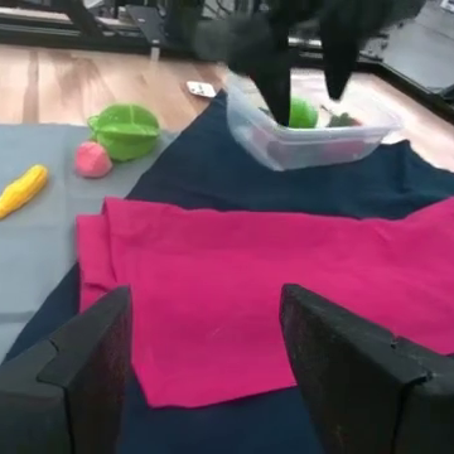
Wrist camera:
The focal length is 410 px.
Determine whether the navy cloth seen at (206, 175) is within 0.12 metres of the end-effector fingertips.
No.
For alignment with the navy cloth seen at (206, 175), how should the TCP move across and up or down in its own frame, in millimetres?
Go 22 millimetres right and 28 millimetres down.
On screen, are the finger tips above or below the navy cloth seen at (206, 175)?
The finger tips appear below the navy cloth seen at (206, 175) in the image.
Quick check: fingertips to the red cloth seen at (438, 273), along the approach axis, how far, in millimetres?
Roughly 173 millimetres.
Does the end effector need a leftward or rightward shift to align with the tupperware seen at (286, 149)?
Right for the tupperware seen at (286, 149).
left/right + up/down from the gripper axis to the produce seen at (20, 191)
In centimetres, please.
It's 12.1 centimetres left and 2.3 centimetres down.
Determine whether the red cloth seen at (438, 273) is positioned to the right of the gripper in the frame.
Yes.
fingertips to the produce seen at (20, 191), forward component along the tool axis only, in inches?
Something like 7.8 inches.
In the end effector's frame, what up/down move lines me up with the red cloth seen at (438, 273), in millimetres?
It's 78 millimetres down.
